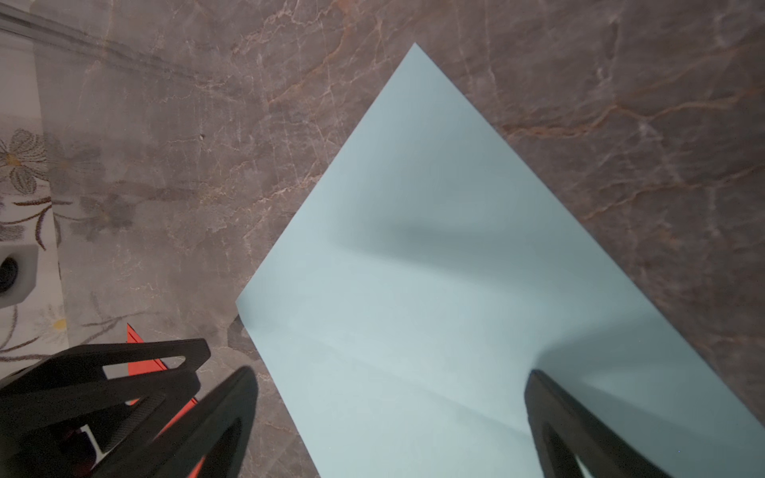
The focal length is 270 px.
[INFO] distance from camera to the light blue paper at pixel [431, 281]: 11.3 cm
[INFO] finger alignment to the light blue paper at pixel [431, 281]: 1.8 cm right and 2.1 cm up
